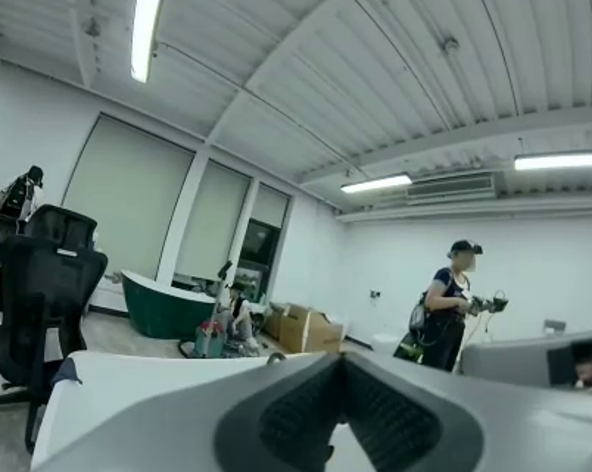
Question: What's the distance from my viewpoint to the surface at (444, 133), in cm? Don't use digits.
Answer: one hundred eighty-six centimetres

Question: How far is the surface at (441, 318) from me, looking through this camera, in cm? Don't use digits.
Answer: one hundred thirty-five centimetres

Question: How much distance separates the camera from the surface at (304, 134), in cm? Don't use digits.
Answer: two hundred seventy-two centimetres

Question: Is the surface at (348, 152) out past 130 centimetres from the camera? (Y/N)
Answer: Y

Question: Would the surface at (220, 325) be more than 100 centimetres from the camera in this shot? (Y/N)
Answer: Y

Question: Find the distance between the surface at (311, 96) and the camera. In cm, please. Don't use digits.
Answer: two hundred four centimetres

